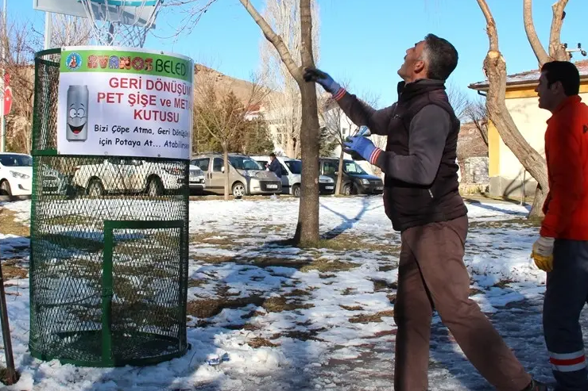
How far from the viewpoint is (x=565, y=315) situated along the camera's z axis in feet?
13.6

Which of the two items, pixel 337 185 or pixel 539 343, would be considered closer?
pixel 539 343

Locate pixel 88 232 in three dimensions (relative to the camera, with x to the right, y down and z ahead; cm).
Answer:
(-135, 25, 511)

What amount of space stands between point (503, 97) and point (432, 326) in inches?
428

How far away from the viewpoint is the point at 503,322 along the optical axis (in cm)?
679

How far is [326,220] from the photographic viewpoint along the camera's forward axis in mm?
16406

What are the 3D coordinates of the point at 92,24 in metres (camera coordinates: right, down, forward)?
(-1.82, -1.55, 6.94)

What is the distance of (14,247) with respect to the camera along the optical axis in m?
10.6

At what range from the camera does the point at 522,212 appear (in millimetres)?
19753

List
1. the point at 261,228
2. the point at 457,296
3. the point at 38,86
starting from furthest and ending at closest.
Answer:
the point at 261,228, the point at 38,86, the point at 457,296

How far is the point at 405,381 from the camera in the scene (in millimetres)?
3992

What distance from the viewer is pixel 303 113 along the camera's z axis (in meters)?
11.1

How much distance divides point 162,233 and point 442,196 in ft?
7.07

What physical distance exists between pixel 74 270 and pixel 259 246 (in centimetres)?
646

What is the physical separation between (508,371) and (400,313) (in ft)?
1.90

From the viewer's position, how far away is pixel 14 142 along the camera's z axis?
3843cm

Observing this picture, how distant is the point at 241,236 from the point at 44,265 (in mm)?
7917

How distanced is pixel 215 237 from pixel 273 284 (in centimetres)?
471

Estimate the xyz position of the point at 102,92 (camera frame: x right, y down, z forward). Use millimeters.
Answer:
(-1202, -646, 4826)

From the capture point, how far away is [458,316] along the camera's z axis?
12.5 ft

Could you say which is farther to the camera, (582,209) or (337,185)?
(337,185)

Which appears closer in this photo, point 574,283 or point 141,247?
point 574,283

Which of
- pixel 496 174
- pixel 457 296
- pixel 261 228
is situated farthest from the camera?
pixel 496 174
